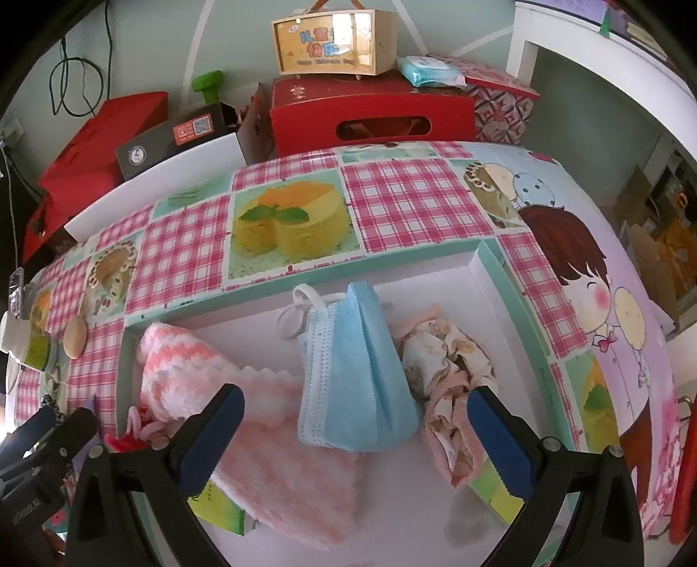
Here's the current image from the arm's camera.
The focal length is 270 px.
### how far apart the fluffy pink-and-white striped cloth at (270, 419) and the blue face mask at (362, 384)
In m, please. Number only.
0.051

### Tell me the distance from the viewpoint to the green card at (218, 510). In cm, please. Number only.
10.3

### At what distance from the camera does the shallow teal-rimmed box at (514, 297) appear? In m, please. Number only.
0.153

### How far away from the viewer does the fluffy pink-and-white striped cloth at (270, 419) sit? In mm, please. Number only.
124

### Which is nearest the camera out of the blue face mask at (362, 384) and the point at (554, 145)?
blue face mask at (362, 384)

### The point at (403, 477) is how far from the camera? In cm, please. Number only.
13.1

